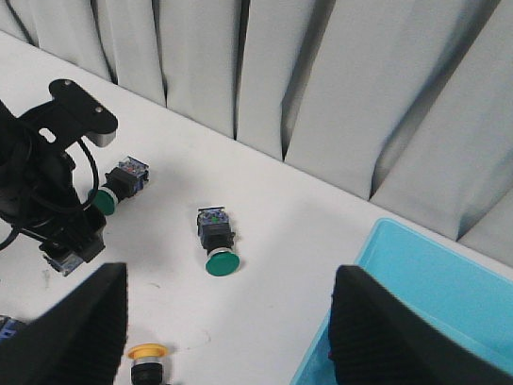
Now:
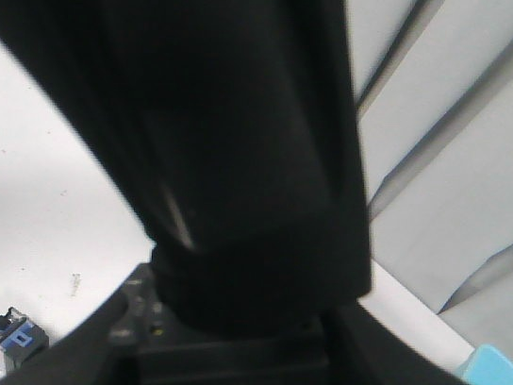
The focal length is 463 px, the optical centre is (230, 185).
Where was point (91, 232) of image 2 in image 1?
hidden
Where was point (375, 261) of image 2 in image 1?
[306, 172]
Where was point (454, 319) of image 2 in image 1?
[380, 200]
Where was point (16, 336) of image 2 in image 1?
[3, 333]
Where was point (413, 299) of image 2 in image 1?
[344, 194]
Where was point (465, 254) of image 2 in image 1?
[364, 145]
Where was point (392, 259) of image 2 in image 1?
[317, 167]
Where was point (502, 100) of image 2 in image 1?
[336, 10]
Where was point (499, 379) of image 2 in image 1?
[402, 242]
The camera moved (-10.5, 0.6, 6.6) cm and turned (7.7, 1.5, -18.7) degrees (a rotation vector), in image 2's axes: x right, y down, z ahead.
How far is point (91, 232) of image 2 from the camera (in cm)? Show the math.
Match in image 1: hidden, so can't triangulate
Depth ≈ 46.6 cm
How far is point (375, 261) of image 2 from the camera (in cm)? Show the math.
Match in image 1: (306, 172)
Lens distortion: small
Corrected for the turn = (306, 172) rotated by (-7.7, -1.5, 18.7) degrees = (284, 257)
Disparity in x = 284 - 375 = -91 px
Pixels from centre = 284 - 230 = 54 px
Depth = (focal length × move right - pixels from centre × move ahead) / disparity = (463 × (-10.5) - 54 × 6.6) / (-91) = (-4861.5 - 356.4) / (-91) = -5217.9 / (-91) = 57.3 cm
